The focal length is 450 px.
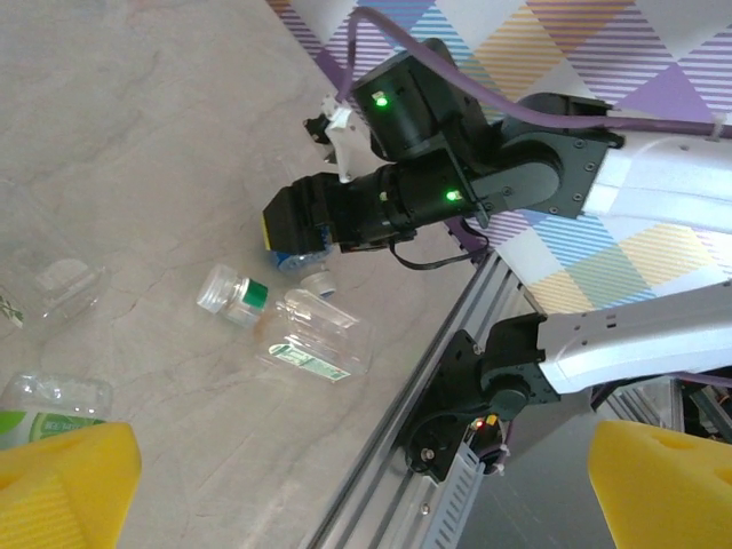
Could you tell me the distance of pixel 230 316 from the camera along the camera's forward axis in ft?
1.250

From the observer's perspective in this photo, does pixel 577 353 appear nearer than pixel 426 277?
Yes

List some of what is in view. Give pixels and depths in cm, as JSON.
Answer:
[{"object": "green cap", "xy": [254, 294], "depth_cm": 37.9}]

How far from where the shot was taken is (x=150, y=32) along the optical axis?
49.5 centimetres

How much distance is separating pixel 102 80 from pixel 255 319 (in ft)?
0.920

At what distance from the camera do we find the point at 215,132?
49.3 cm

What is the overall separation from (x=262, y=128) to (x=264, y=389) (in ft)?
1.029

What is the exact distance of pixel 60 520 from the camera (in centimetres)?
7.0

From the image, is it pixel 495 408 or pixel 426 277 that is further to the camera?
pixel 426 277

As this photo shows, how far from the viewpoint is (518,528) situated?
51.9 cm

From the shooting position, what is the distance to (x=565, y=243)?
0.703 m

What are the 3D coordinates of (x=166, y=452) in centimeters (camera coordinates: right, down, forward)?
(-14.4, 13.1, 33.2)

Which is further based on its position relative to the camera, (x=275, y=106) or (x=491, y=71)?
(x=491, y=71)

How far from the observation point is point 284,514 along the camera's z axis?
36.5 cm

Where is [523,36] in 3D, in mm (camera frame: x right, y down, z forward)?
(218, -319, 592)

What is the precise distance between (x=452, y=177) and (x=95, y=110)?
1.103 ft

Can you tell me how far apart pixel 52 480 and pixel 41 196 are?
1.191ft

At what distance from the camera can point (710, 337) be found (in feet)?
1.110
